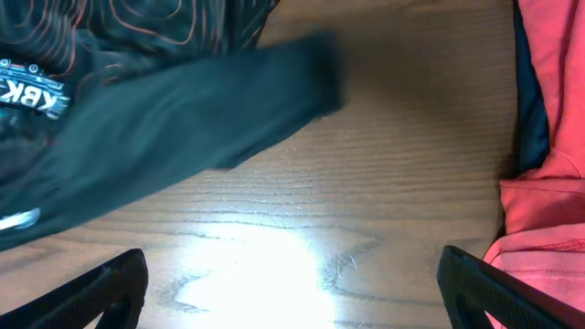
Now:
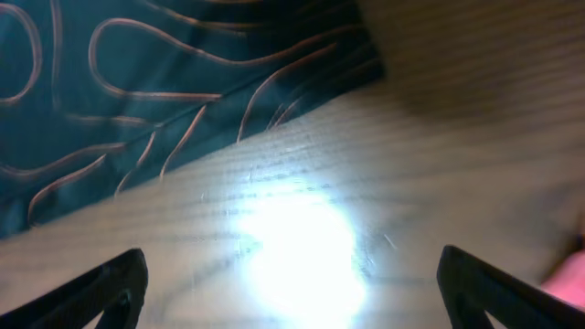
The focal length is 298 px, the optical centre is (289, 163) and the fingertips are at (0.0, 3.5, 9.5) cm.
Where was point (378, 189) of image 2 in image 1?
[343, 222]
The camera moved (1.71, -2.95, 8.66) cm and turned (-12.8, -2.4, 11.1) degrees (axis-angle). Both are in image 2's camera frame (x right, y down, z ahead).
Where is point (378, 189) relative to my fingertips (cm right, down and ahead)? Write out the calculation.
Same point in image 1: (343, 222)
Lens distortion: small
Without the rotation = (343, 222) rotated by (12.8, 2.4, -11.1) degrees = (359, 143)
Shift in y = 143 − 189 = -46 px
Pixels from centre = 143 − 163 = -20 px
Depth = (focal length × move down − pixels from centre × move ahead) ÷ shift = (298 × (-2.95) − (-20) × 8.66) ÷ (-46) = (-879.1 − (-173.2)) ÷ (-46) = -705.9 ÷ (-46) = 15.3 cm
Right of the camera = (x − centre x) × depth ÷ focal length = (378 − 289) × 15.3 ÷ 298 = 4.6 cm
Down from the camera = (y − centre y) × depth ÷ focal length = (189 − 163) × 15.3 ÷ 298 = 1.3 cm
Offset = (right, down, depth) − fingertips = (4.6, 1.3, 15.3) − (0.0, 3.5, 9.5) = (4.6, -2.2, 5.8) cm
Would the fingertips close on that exact spot? no
